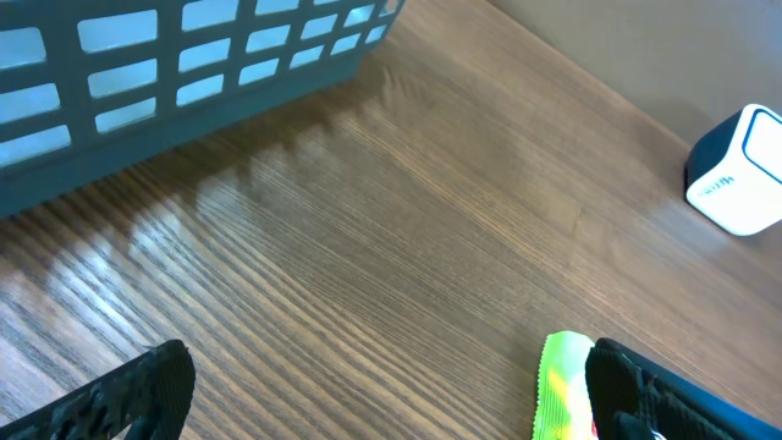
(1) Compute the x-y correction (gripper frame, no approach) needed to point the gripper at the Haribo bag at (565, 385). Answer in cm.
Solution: right: 10.2 cm and down: 11.7 cm
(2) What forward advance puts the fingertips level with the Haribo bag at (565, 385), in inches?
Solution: 3.7 in
